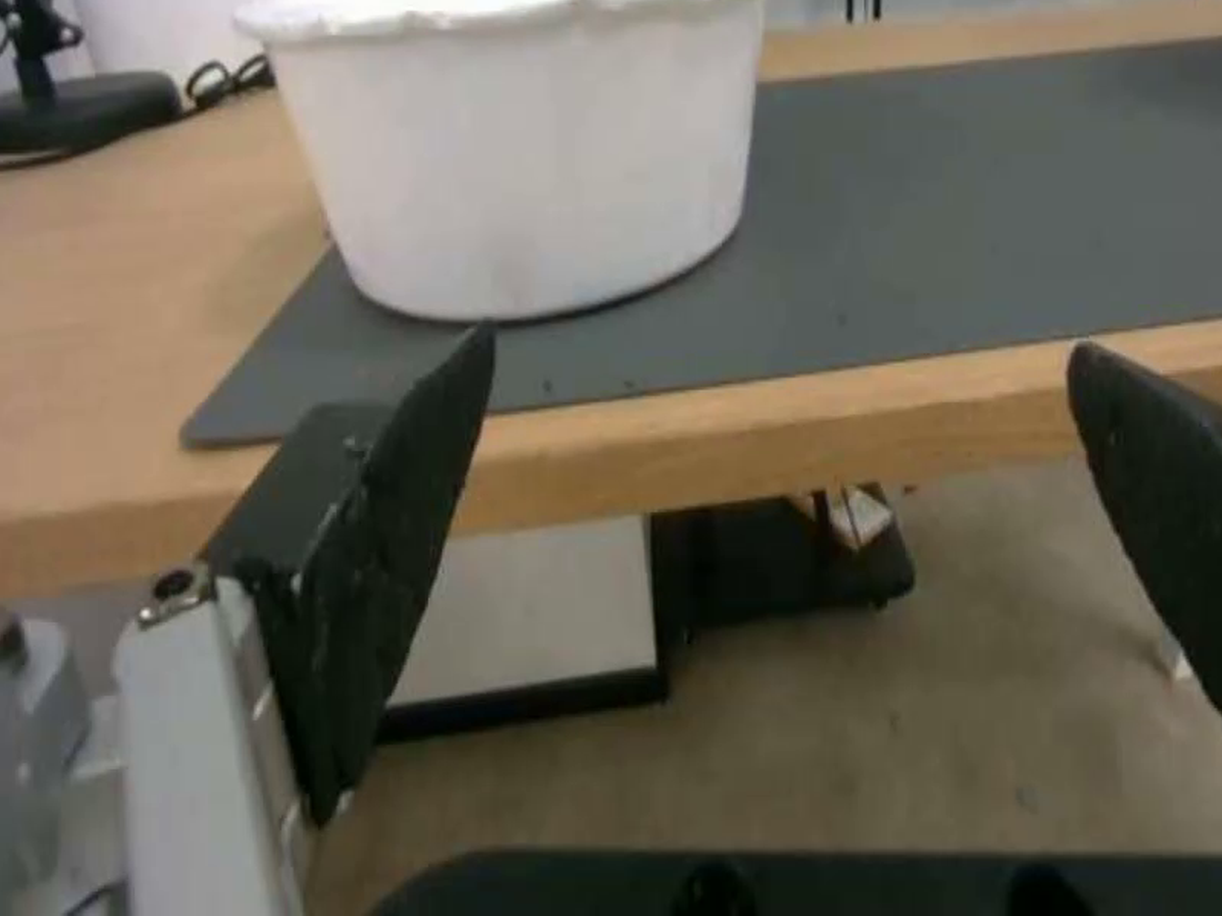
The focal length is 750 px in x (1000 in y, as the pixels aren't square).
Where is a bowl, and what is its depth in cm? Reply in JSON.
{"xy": [523, 123], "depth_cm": 25.8}
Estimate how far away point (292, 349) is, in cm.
29.6
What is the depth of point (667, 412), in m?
0.25
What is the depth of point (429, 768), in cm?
113.1
